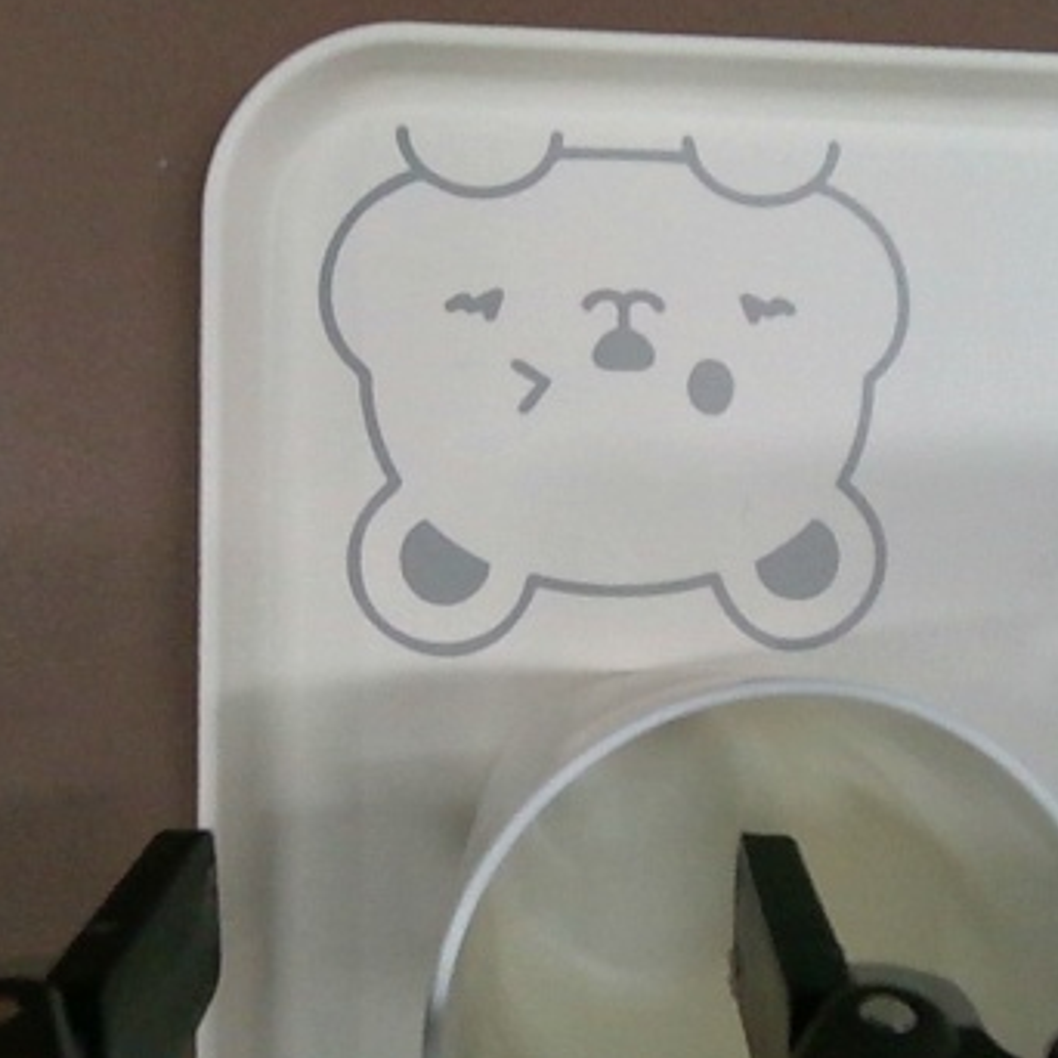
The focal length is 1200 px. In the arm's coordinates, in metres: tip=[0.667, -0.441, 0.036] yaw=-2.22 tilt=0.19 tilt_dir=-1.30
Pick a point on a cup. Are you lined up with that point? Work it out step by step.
Cup: at (601, 985)
Going straight down, the gripper lands at: (472, 924)
Error right in the picture ≈ 0.023 m
Error up in the picture ≈ -0.022 m
Picture right, in the arm's axes = (cos(yaw), sin(yaw)) = (cos(-2.22), sin(-2.22)) = (-0.605, -0.797)
Picture up, in the arm's axes = (-sin(yaw), cos(yaw)) = (0.797, -0.605)
Move = error right × picture right + error up × picture up = 0.023 × (-0.605, -0.797) + (-0.022) × (0.797, -0.605) = (-0.031, -0.005) m
New position = tip + move = (0.667, -0.441) + (-0.031, -0.005) = (0.636, -0.446) m
Distance to move = √((-0.031)² + (-0.005)²) = 0.031 m
Lined up (within 0.02 m)? 0.031 ≥ 0.02, so no
